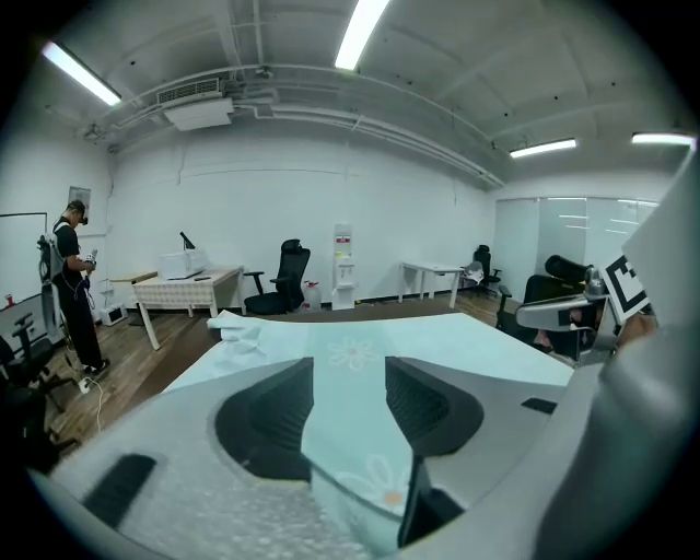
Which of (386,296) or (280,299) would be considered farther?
(386,296)

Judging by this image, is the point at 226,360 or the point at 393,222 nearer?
the point at 226,360

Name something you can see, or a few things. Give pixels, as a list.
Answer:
- tablecloth (361, 459)
- person (74, 284)

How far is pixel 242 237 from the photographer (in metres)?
2.080

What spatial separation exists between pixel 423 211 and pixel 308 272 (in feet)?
7.750

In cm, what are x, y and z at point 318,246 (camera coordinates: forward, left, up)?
(243.4, 44.7, 45.4)

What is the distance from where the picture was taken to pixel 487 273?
133.43 inches

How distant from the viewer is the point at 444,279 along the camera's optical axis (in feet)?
10.945

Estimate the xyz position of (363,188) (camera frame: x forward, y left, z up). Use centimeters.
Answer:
(245.4, -24.0, 141.1)

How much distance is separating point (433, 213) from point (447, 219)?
16.62 inches

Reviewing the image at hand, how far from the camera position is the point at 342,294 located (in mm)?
2477

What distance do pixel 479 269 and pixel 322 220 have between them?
3341 mm

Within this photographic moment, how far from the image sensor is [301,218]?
2284mm

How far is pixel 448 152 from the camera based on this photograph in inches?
84.98

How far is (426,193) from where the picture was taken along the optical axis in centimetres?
279.4

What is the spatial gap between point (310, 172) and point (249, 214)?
1073 mm

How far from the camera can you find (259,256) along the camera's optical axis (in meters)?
2.204

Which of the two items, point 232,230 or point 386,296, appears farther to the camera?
point 386,296
